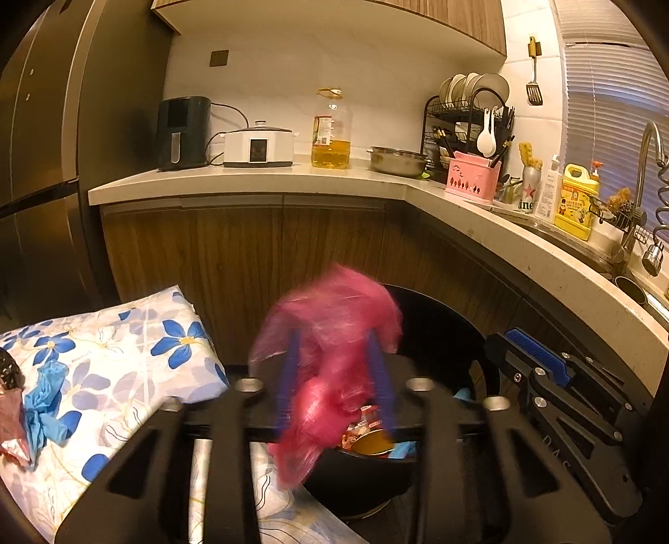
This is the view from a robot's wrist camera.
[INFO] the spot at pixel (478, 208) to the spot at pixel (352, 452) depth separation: 0.369 metres
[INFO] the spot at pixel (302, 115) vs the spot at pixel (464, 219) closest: The spot at pixel (464, 219)
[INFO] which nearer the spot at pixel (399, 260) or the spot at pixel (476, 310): The spot at pixel (476, 310)
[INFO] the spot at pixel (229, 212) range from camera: 0.653 metres
